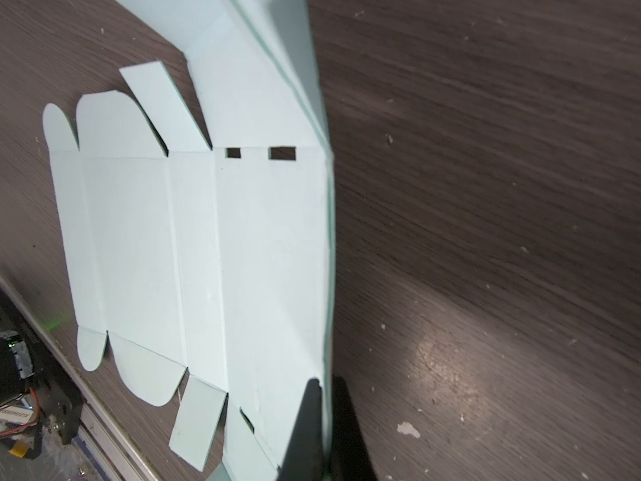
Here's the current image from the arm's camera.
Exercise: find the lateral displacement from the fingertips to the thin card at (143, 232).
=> left 0.119 m
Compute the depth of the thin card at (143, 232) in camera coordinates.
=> 0.195 m
